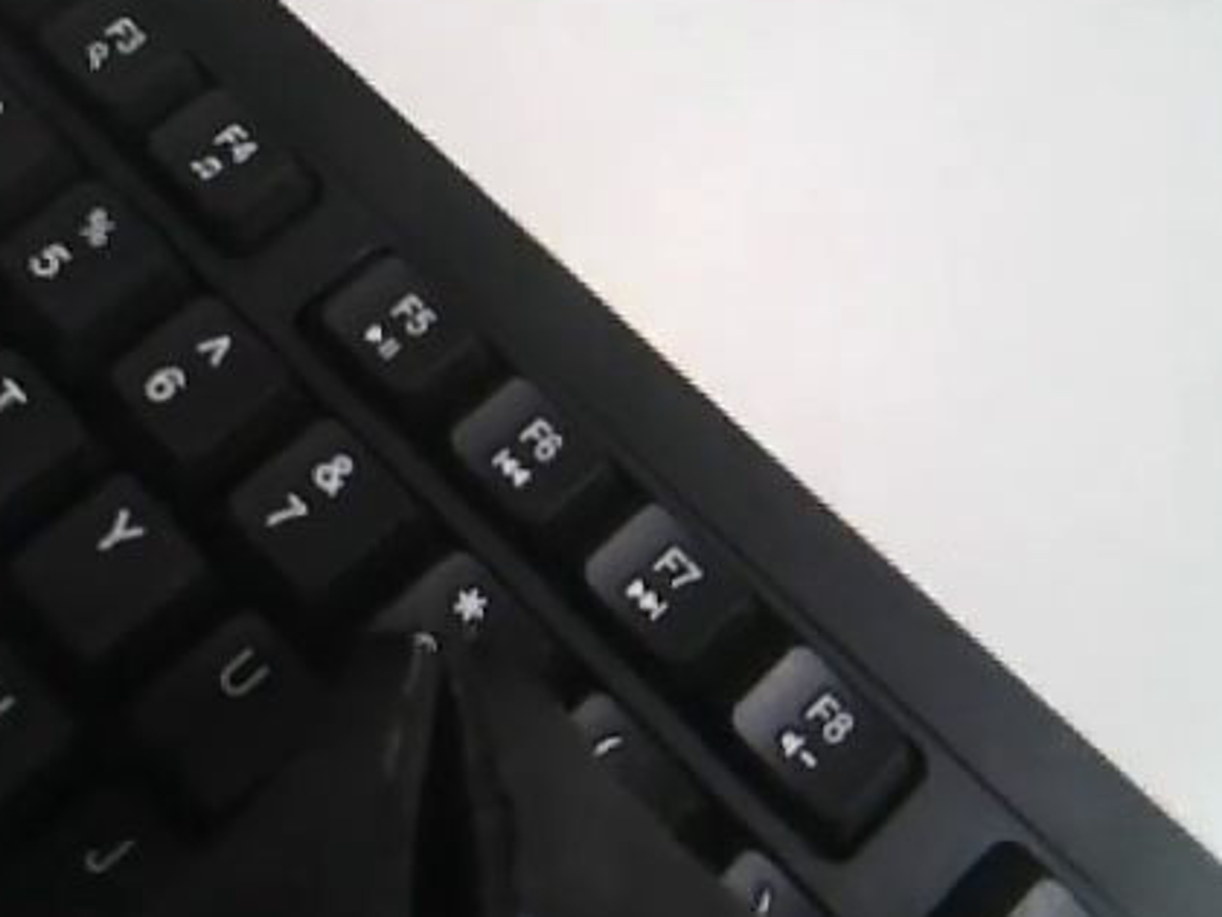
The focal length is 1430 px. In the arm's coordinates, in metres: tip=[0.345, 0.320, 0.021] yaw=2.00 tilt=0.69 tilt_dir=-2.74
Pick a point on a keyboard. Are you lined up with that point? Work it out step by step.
Keyboard: at (4, 359)
Where the gripper would land, going straight down: (431, 824)
Offset right in the image ≈ -0.044 m
Offset up in the image ≈ 0.045 m
Image right, in the arm's axes = (cos(yaw), sin(yaw)) = (cos(2.00), sin(2.00)) = (-0.416, 0.909)
Image up, in the arm's axes = (-sin(yaw), cos(yaw)) = (-0.909, -0.416)
Move = offset right * image right + offset up * image up = -0.044 * (-0.416, 0.909) + 0.045 * (-0.909, -0.416) = (-0.023, -0.059) m
Target = tip + move = (0.345, 0.320) + (-0.023, -0.059) = (0.322, 0.261) m
Length of the move = sqrt((-0.023)^2 + (-0.059)^2) = 0.063 m
Lined up (within 0.02 m)? 0.063 >= 0.02, so no
